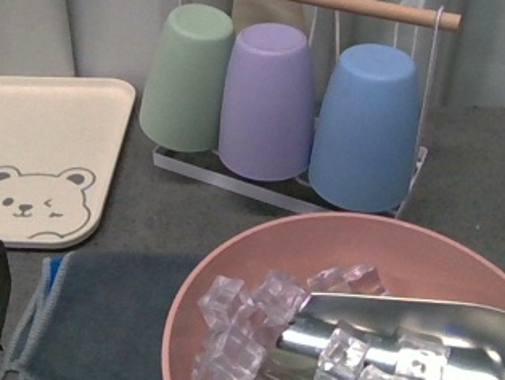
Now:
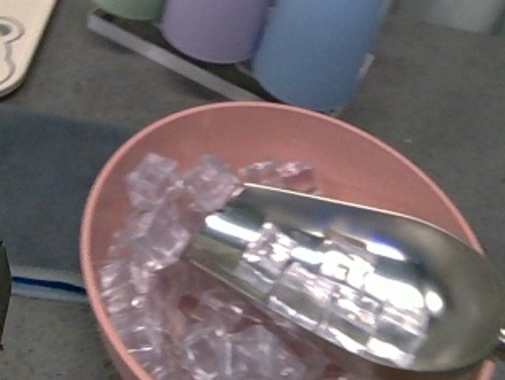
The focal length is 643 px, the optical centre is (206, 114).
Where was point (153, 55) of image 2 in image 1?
[216, 182]
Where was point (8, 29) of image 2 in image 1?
[82, 178]
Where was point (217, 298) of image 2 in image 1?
out of view
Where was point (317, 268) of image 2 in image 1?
[393, 368]
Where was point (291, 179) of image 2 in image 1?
[357, 283]
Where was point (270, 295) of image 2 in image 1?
out of view
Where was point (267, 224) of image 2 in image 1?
[337, 330]
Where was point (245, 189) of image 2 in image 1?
[311, 298]
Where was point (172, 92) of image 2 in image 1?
[239, 214]
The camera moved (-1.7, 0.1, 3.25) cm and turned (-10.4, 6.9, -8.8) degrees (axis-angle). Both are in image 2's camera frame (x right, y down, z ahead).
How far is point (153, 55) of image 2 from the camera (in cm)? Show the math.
Same point in image 1: (216, 182)
Lens distortion: small
With the camera's turn undone = (216, 182) rotated by (10.4, -6.9, 8.8) degrees = (137, 60)
Parallax in x = 137 - 153 = -16 px
Pixels from centre = 137 - 206 = -69 px
Depth = (focal length × move right - pixels from centre × move ahead) / parallax = (643 × (-1.7) - (-69) × 3.25) / (-16) = (-1093.1 - (-224.25)) / (-16) = -868.85 / (-16) = 54.3 cm
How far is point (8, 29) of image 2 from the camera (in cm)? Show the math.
Same point in image 1: (82, 178)
Lens distortion: small
With the camera's turn undone = (82, 178) rotated by (10.4, -6.9, 8.8) degrees = (0, 35)
Parallax in x = 0 - 8 = -8 px, too small to triangulate
Depth by eye ≈ 53.9 cm
